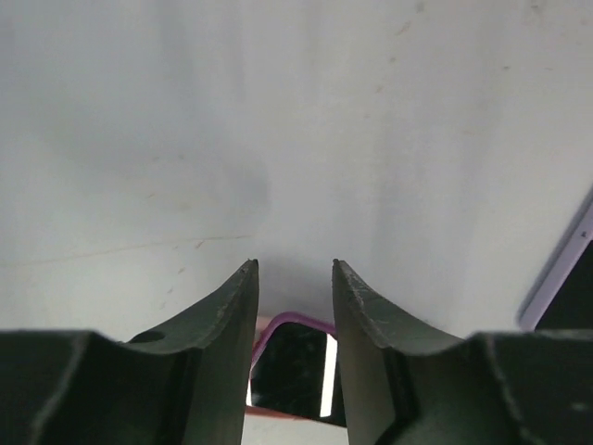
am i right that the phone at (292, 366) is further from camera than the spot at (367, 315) yes
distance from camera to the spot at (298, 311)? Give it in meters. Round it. 0.23 m
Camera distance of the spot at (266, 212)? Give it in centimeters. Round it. 20 cm
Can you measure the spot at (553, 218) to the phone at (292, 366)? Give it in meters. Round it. 0.20 m
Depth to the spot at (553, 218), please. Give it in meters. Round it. 0.24 m
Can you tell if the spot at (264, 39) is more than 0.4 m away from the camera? no
